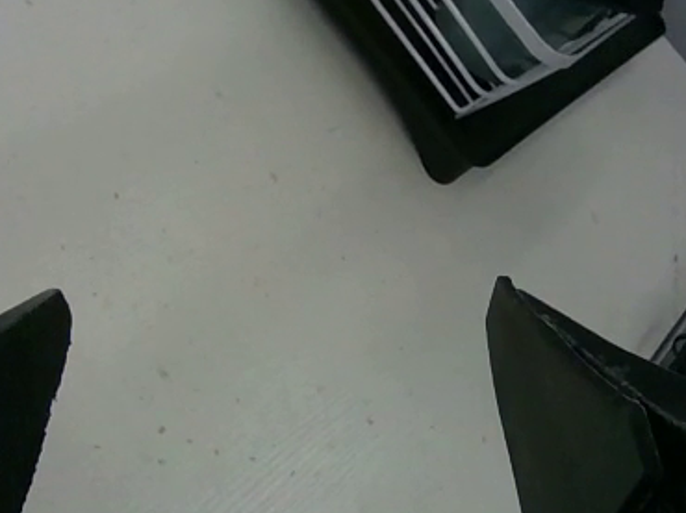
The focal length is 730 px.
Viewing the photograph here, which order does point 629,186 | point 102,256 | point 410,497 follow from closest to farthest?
1. point 102,256
2. point 410,497
3. point 629,186

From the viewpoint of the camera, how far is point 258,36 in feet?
1.619

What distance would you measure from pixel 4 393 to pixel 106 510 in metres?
0.263

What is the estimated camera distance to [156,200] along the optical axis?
1.382 ft

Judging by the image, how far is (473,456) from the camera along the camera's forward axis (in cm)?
46.0

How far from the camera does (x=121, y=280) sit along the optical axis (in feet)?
1.304

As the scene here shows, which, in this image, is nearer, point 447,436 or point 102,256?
point 102,256

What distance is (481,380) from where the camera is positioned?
480 mm

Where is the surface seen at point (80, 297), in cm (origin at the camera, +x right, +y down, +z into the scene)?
(-14.1, 2.2, 38.4)

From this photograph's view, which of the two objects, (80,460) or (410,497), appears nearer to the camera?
(80,460)

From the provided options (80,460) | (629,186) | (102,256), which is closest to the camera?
(80,460)

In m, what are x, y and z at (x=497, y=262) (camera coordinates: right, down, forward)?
(0.110, 0.003, 0.520)

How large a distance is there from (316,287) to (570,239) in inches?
8.77

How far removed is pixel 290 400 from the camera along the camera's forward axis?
41.8 cm

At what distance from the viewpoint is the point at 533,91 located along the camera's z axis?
53.2 cm

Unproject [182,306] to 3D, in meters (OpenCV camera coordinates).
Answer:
(-0.091, 0.028, 0.408)

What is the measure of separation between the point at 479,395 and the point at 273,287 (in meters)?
0.153

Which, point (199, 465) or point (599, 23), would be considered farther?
point (599, 23)

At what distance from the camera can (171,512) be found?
371 mm

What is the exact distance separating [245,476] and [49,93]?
246mm

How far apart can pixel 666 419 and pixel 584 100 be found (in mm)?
581

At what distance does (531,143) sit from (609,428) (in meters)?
0.502

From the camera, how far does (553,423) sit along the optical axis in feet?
0.396
